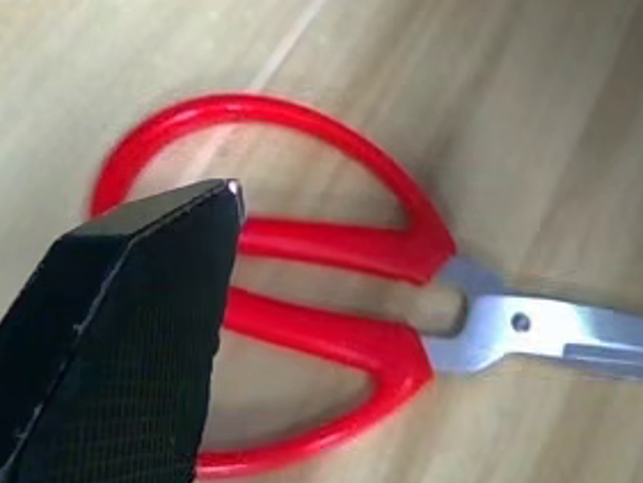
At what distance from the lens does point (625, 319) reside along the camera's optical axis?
196mm

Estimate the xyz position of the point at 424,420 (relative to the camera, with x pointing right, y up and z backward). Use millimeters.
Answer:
(22, -37, -194)

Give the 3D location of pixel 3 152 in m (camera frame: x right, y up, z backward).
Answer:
(-0.075, 0.022, -0.226)

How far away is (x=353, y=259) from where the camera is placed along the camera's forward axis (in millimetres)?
206

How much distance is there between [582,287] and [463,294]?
2.8 cm

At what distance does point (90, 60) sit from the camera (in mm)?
238

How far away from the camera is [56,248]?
0.08 meters

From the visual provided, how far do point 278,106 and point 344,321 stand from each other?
2.31 inches

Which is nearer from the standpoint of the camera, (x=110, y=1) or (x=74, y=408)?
(x=74, y=408)

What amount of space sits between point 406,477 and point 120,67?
4.89 inches

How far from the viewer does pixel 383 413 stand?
192 mm

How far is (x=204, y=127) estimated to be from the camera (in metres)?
0.23

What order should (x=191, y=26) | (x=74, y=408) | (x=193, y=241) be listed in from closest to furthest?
(x=74, y=408) < (x=193, y=241) < (x=191, y=26)

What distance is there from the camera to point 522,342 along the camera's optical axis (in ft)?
0.64

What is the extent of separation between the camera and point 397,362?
0.638 feet

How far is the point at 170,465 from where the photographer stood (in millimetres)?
85

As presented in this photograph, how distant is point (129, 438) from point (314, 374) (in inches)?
4.84

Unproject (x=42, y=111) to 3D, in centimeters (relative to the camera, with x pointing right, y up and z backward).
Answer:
(-6.8, 3.3, -23.1)

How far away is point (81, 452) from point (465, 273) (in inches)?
5.62

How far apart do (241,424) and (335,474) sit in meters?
0.02

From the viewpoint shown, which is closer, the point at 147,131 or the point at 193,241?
the point at 193,241

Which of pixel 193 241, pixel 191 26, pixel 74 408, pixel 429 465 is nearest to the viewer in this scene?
pixel 74 408

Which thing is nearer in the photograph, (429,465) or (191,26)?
(429,465)
